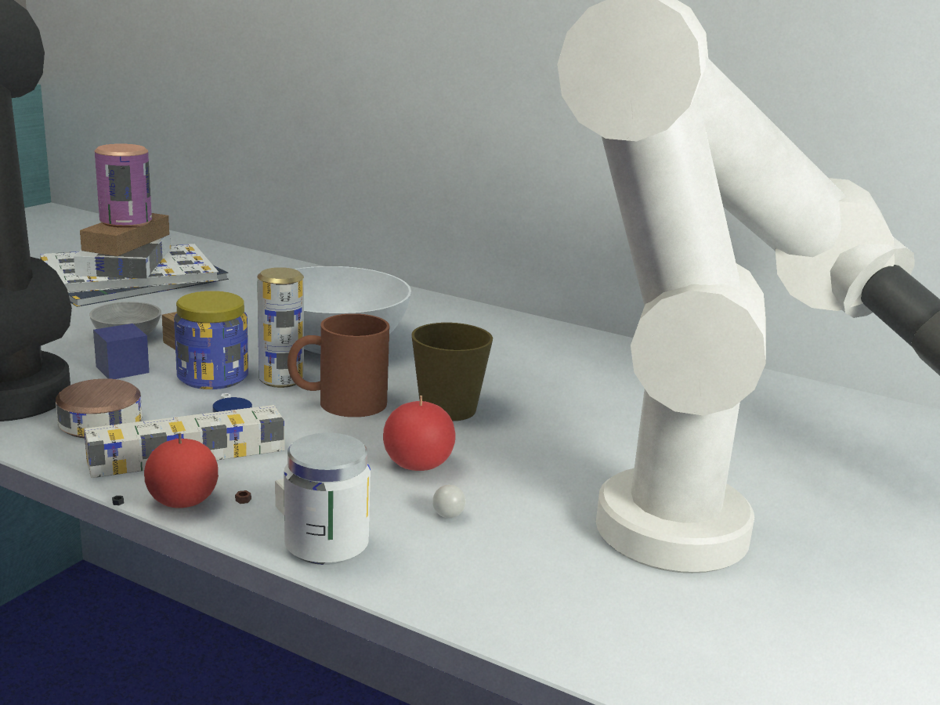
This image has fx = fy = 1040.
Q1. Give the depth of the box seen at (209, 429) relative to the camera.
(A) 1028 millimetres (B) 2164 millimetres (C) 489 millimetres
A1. A

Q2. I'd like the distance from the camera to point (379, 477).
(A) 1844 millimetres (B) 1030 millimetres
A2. B

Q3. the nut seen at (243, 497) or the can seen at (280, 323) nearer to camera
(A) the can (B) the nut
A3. B

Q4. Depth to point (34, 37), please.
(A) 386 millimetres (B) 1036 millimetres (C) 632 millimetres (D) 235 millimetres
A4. B

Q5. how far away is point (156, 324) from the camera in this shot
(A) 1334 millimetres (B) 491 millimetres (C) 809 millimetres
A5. A

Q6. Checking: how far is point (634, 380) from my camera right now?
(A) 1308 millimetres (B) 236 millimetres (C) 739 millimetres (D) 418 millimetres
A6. A

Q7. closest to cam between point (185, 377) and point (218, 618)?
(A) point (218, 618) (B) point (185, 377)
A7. B

